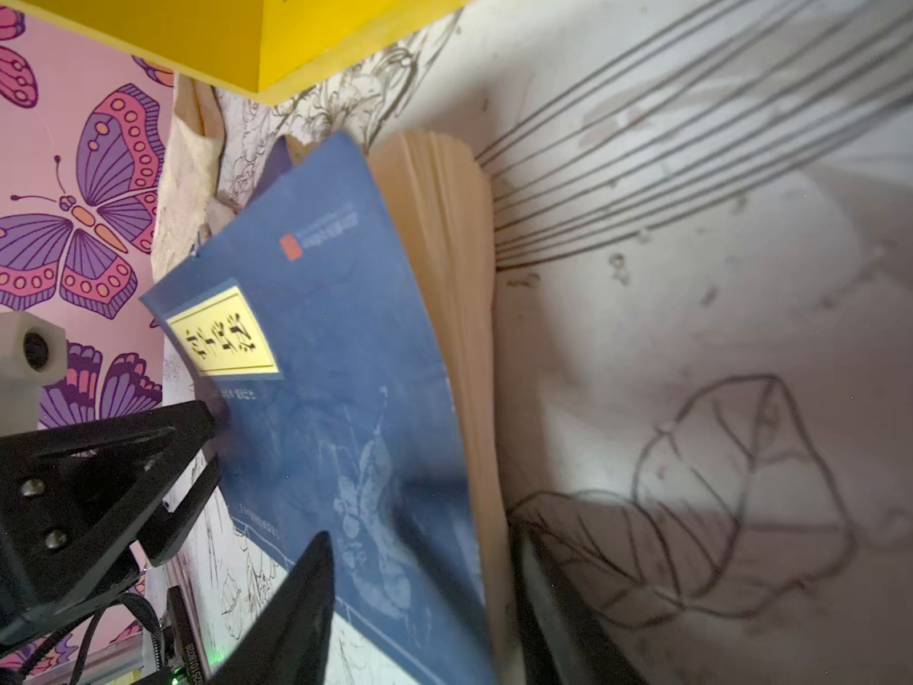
**Question:** If x were measured rightward from the left edge, which of the blue book and the image centre would have the higher x, the object or the centre?
**Answer:** The centre

**Question:** Would swinging the camera left bring the blue book closer to the middle of the image?
**Answer:** Yes

